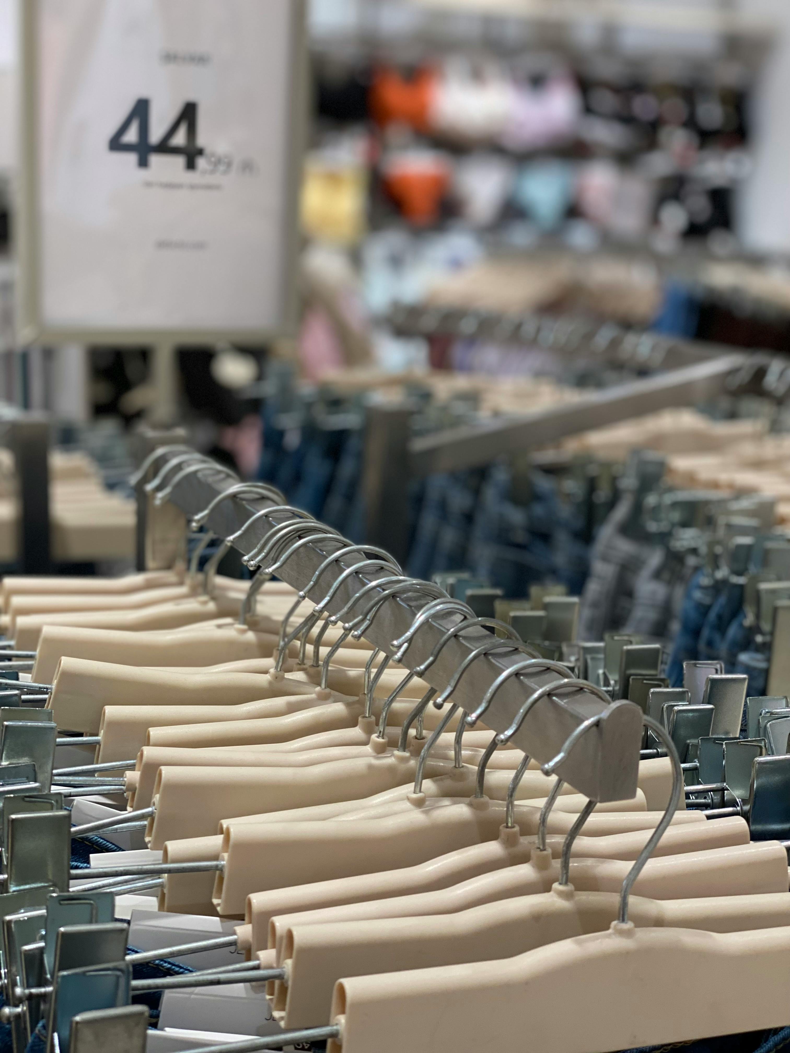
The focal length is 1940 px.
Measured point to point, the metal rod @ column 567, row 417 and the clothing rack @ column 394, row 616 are 2.7 feet apart.
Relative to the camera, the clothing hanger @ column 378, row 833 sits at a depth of 3.6 feet.
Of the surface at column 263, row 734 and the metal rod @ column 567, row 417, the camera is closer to the surface at column 263, row 734.
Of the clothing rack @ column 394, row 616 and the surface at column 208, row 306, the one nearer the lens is the clothing rack @ column 394, row 616.
